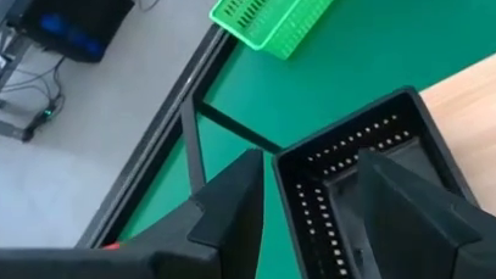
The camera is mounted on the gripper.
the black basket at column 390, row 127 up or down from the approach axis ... down
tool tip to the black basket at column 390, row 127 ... 0.188 metres
